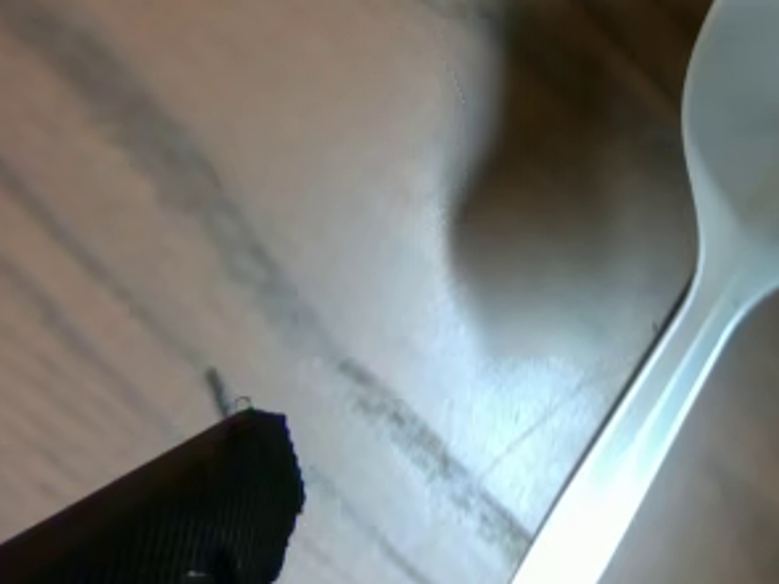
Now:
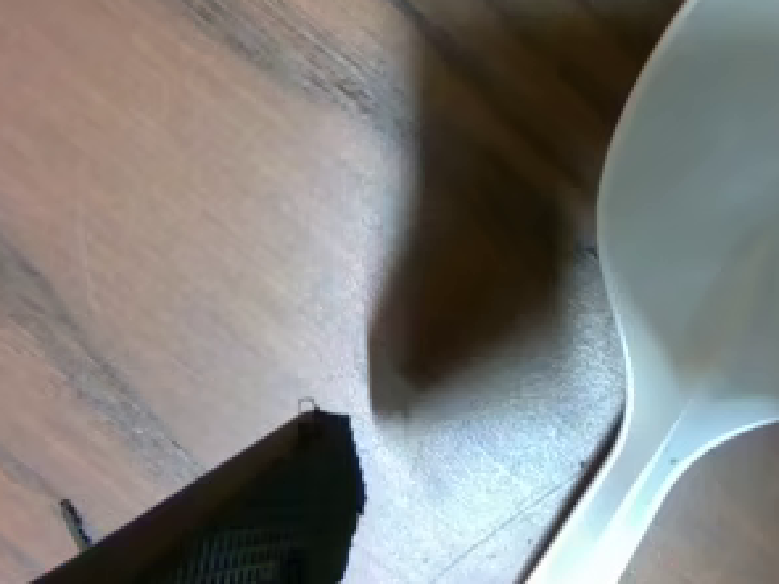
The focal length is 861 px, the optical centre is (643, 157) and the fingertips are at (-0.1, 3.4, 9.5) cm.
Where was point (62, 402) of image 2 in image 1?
[217, 282]
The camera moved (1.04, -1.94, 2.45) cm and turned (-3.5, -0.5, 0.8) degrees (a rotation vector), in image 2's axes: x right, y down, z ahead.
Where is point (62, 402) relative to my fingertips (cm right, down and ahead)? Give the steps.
Match in image 1: (217, 282)
Lens distortion: small
Without the rotation = (217, 282) rotated by (3.5, 0.5, -0.8) degrees = (231, 234)
Shift in x = 231 - 62 = 169 px
Pixels from centre = 231 - 643 = -412 px
Depth = (focal length × move right - pixels from centre × move ahead) / shift = (861 × 1.04 - (-412) × 2.45) / 169 = (895.44 - (-1009.4)) / 169 = 1904.84 / 169 = 11.3 cm
Right of the camera = (x - centre x) × depth / focal length = (62 - 643) × 11.3 / 861 = -7.6 cm
Down from the camera = (y - centre y) × depth / focal length = (402 - 157) × 11.3 / 861 = 3.2 cm
From the fingertips = (right, down, depth) - fingertips = (-7.6, 3.2, 11.3) - (-0.1, 3.4, 9.5) = (-7.5, -0.2, 1.8) cm
Between the fingers? no
